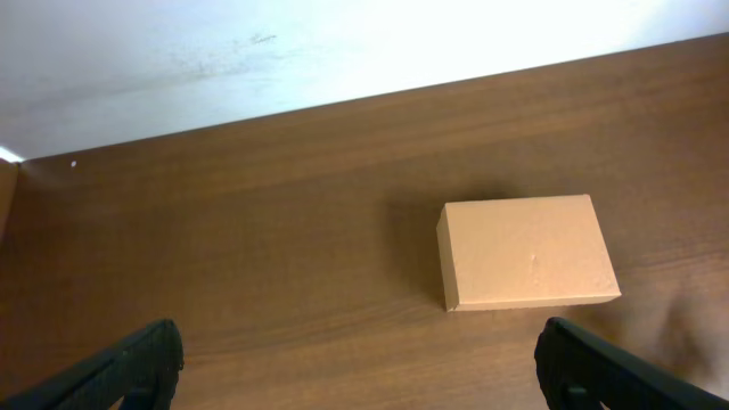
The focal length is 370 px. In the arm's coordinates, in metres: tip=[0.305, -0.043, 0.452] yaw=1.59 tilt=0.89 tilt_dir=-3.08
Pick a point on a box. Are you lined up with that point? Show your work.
Box: at (525, 260)
Going straight down, the gripper lands at: (380, 368)
Error right in the image ≈ 0.185 m
Error up in the image ≈ 0.125 m
Image right, in the arm's axes = (cos(yaw), sin(yaw)) = (cos(1.59), sin(1.59)) = (-0.019, 1.000)
Image up, in the arm's axes = (-sin(yaw), cos(yaw)) = (-1.000, -0.019)
Move = error right · image right + error up · image up = 0.185 · (-0.019, 1.000) + 0.125 · (-1.000, -0.019) = (-0.129, 0.183) m
Target = tip + move = (0.305, -0.043) + (-0.129, 0.183) = (0.176, 0.140) m
Distance to move = √((-0.129)² + 0.183²) = 0.224 m
Lined up (within 0.02 m)? 0.224 ≥ 0.02, so no
